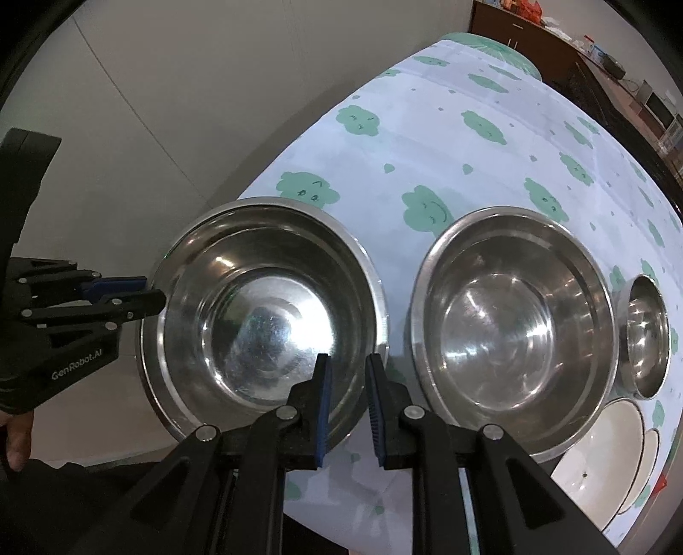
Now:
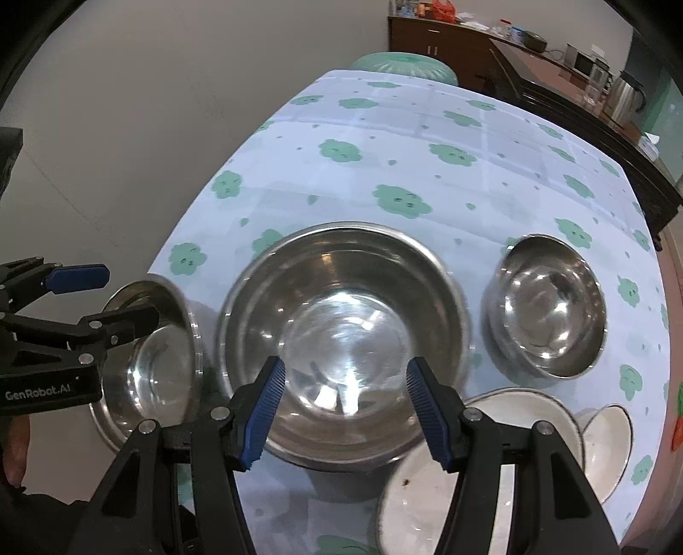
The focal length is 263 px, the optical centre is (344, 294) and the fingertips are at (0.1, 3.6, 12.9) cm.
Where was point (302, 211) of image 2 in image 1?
[458, 178]
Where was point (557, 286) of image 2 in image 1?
[646, 323]
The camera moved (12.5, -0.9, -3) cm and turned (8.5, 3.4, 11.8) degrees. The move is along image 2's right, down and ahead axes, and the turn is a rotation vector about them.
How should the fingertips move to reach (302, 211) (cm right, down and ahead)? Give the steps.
Match in image 1: (458, 178)
Lens distortion: too large to triangulate
Estimated depth ≈ 28.1 cm
Right of the camera ≈ -4.6 cm
Down from the camera ≈ -9.3 cm
Offset = (right, down, depth) - fingertips = (-4.6, -9.3, 28.1) - (0.1, 3.6, 12.9) = (-4.7, -12.9, 15.2) cm
If I closed now, would that point be between the fingertips? no
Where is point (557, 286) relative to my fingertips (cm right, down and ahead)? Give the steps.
Match in image 1: (646, 323)
Lens distortion: too large to triangulate
Estimated depth ≈ 17.9 cm
Right of the camera ≈ 19.3 cm
Down from the camera ≈ -0.7 cm
Offset = (right, down, depth) - fingertips = (19.3, -0.7, 17.9) - (0.1, 3.6, 12.9) = (19.2, -4.3, 5.0) cm
If I closed now, would that point be between the fingertips? no
